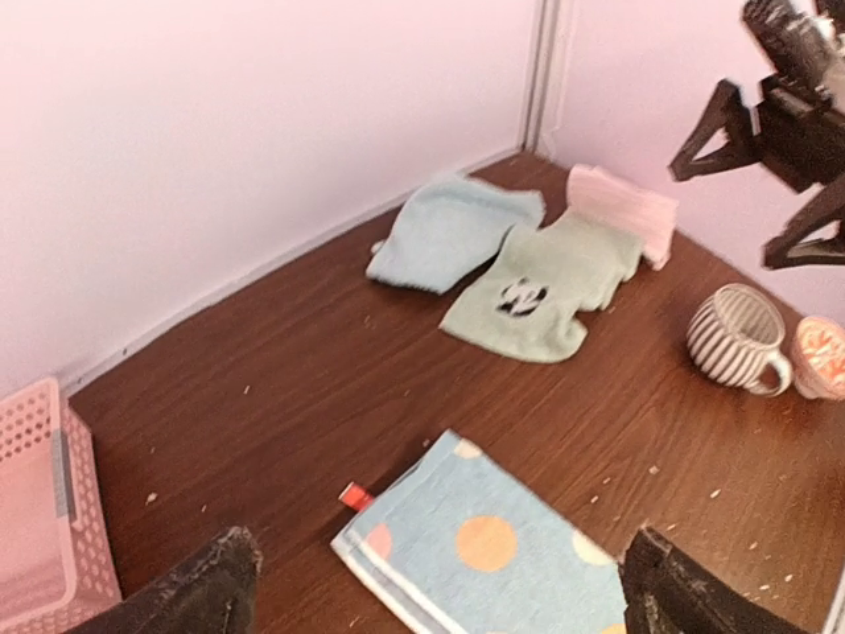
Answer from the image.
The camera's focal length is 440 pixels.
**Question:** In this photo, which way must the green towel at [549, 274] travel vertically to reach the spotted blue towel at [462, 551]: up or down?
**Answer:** Down

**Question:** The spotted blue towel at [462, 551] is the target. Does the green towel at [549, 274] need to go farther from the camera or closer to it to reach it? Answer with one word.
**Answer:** Closer

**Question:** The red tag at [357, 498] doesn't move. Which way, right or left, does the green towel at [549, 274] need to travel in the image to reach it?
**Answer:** Left

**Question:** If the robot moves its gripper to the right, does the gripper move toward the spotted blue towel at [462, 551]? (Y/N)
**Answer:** Y

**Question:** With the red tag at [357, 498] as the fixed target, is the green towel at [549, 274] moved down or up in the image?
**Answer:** Down

